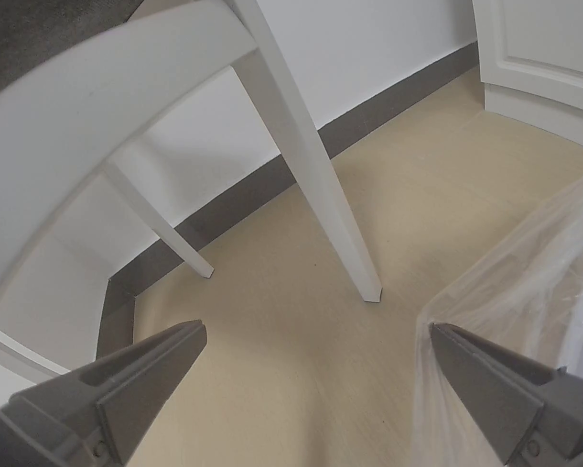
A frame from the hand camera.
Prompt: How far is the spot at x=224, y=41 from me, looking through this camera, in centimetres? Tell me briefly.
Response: Maybe 10.0 cm.

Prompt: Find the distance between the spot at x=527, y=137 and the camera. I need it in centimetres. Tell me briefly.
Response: Roughly 37.6 cm from the viewpoint.

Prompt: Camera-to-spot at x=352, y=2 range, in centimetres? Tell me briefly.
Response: Close to 41.2 cm.

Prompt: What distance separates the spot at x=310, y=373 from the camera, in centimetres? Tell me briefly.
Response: 32.9 cm from the camera.

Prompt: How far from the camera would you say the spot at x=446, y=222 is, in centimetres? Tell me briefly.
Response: Roughly 37.2 cm.

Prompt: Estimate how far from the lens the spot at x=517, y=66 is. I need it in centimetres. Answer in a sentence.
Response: I'd estimate 31.4 cm.

